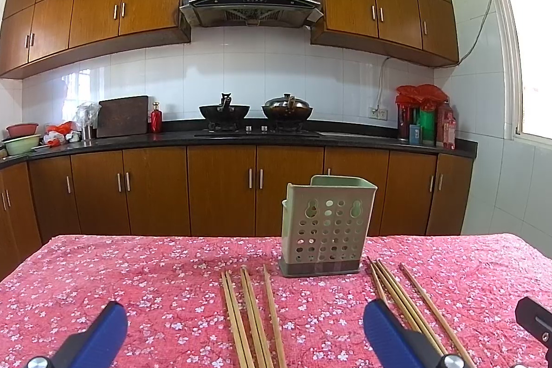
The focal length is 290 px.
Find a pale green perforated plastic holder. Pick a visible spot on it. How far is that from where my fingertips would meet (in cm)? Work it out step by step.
Where the fingertips would meet: pixel (246, 299), depth: about 13.1 cm
Pale green perforated plastic holder: pixel (325, 226), depth: about 39.5 cm
Forward = object depth - fingertip depth = 39.5 - 13.1 = 26.4 cm
Right of the fingertips: about 11.2 cm
Down from the fingertips: about -3.2 cm
Straight-line distance = sqrt(forward^2 + right^2 + down^2) = sqrt(26.4^2 + 11.2^2 + (-3.2)^2) = 28.9 cm
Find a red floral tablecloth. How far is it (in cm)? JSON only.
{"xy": [138, 293], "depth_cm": 36.3}
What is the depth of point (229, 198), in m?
1.584
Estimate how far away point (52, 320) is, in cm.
28.7
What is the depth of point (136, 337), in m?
0.283
